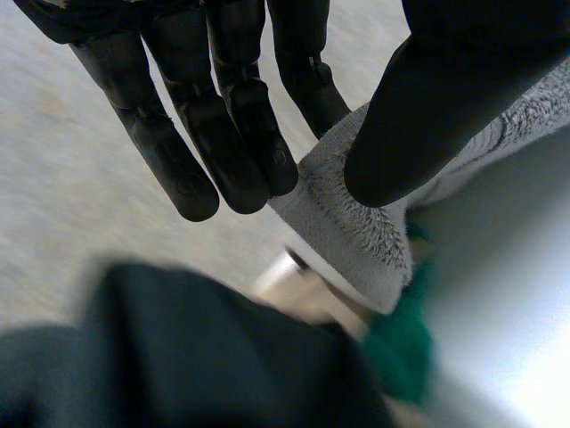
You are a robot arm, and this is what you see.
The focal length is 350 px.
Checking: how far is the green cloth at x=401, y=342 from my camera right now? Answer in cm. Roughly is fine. 23 centimeters
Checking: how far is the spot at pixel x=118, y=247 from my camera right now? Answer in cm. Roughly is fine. 53 centimeters
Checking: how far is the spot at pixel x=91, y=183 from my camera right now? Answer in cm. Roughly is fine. 51 centimeters
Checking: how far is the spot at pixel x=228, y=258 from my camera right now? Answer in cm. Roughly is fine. 58 centimeters
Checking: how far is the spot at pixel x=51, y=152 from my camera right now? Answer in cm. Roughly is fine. 49 centimeters
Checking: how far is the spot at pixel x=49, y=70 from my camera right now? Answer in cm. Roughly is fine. 48 centimeters
